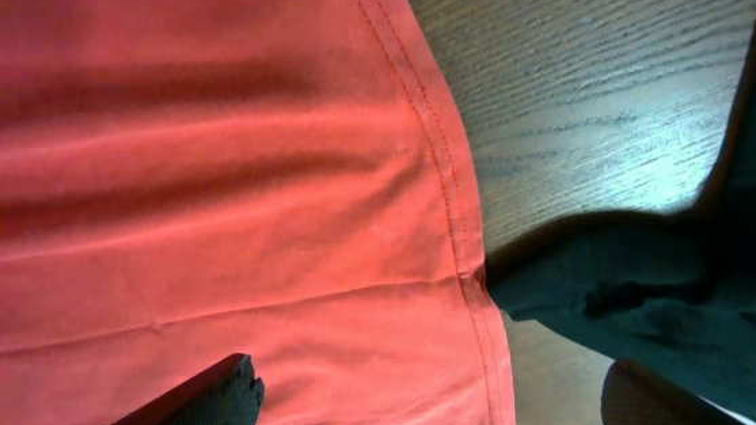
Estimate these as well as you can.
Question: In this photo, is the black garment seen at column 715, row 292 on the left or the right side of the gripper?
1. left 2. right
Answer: 2

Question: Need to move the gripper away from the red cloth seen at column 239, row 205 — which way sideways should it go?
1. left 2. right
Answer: 2

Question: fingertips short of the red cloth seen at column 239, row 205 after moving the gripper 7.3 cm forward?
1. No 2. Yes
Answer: 2

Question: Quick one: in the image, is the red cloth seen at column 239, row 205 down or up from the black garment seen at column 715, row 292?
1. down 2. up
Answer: 2

